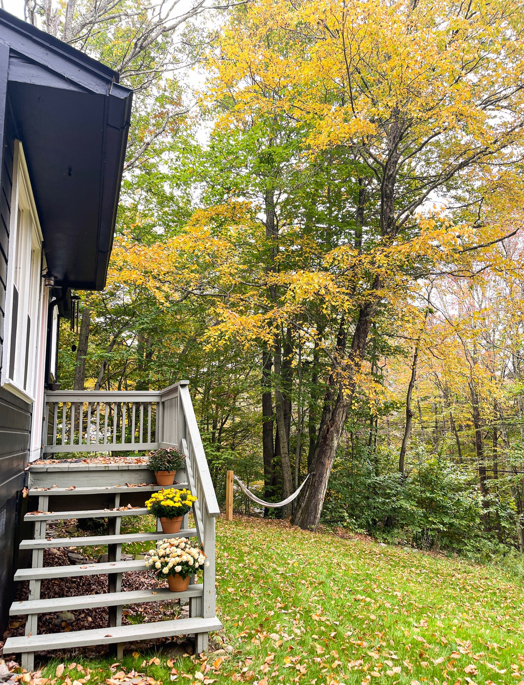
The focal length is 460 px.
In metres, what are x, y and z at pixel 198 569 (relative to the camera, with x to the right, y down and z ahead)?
(-0.48, 1.72, 3.45)

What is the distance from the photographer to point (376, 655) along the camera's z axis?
11.8 feet

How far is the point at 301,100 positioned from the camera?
9602mm

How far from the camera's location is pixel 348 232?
40.1ft

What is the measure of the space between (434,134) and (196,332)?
8.33m

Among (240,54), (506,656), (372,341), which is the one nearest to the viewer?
(506,656)

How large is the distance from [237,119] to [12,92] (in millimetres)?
8210

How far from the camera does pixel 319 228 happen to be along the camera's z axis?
473 inches

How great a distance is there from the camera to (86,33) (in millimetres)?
7262

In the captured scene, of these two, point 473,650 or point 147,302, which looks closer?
point 473,650

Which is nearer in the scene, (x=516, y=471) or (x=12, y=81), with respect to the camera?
(x=12, y=81)

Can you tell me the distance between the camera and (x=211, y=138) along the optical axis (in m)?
12.2

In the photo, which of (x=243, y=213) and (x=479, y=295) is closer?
(x=243, y=213)

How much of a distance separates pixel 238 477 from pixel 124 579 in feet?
36.4

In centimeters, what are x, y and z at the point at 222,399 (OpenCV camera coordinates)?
(-128, 183, 1477)

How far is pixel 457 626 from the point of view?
14.9 feet

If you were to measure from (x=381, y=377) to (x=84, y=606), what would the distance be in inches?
326

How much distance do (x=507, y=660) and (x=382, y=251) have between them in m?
7.13

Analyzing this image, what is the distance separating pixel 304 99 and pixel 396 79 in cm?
197

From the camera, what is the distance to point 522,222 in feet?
30.6

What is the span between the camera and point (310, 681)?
10.2ft

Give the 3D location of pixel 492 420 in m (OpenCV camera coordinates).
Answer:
(7.87, 2.68, 15.62)

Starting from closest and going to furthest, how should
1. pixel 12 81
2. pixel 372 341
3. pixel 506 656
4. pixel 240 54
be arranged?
1. pixel 12 81
2. pixel 506 656
3. pixel 240 54
4. pixel 372 341
